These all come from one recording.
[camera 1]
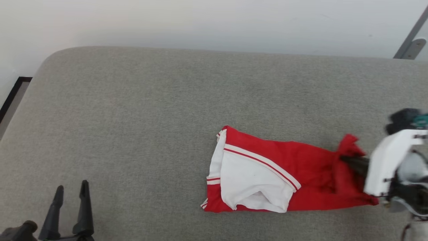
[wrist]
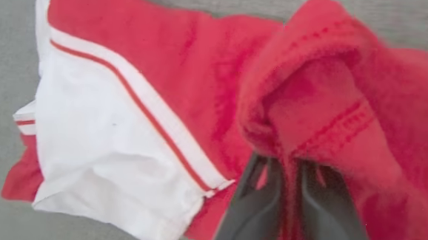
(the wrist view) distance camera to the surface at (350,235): 7cm
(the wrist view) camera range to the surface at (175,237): 23cm
